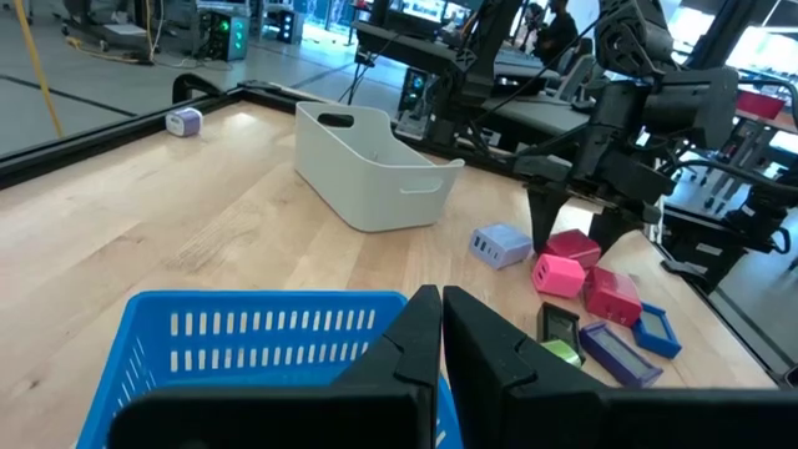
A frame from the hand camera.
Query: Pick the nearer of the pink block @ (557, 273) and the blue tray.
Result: blue tray
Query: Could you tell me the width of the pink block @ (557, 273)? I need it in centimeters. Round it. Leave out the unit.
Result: 5
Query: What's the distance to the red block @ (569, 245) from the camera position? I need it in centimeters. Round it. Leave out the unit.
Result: 46
